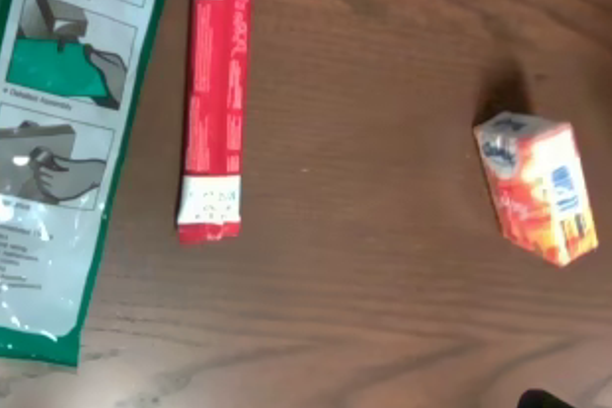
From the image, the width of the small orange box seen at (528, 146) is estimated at 4.9 cm.
